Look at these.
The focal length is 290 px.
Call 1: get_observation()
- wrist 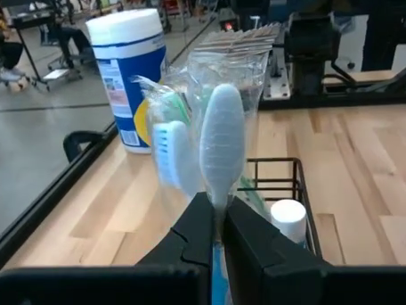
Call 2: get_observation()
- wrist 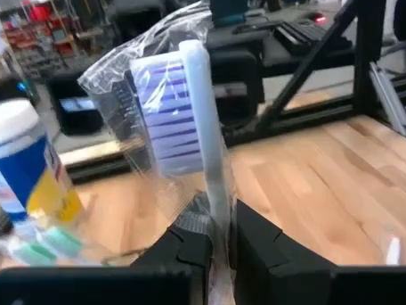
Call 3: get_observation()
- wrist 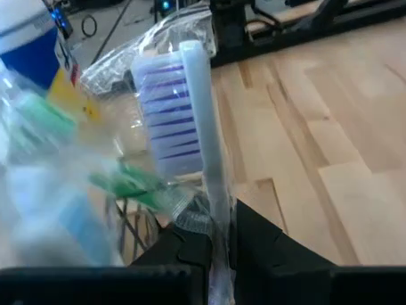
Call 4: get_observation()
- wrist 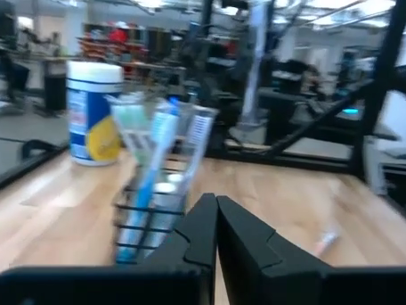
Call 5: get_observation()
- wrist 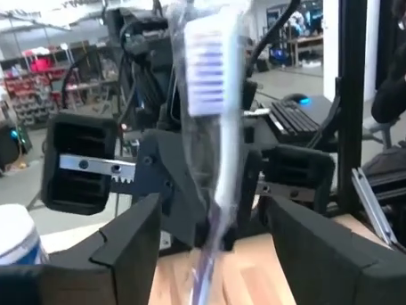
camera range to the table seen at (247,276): 541 mm
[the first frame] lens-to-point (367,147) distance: 464 mm
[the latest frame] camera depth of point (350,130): 624 mm
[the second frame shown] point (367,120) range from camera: 662 mm
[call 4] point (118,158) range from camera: 722 mm
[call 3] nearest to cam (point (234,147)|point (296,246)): point (296,246)
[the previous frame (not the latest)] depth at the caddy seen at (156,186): 330 mm
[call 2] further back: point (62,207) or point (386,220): point (62,207)
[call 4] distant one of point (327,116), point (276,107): point (276,107)
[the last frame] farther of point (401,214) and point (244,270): point (401,214)
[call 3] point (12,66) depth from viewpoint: 365 mm
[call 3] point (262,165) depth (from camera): 335 mm
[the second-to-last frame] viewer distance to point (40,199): 507 mm
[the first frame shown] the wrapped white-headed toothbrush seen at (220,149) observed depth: 96 mm
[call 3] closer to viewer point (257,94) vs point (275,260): point (275,260)
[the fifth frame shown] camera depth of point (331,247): 68 mm
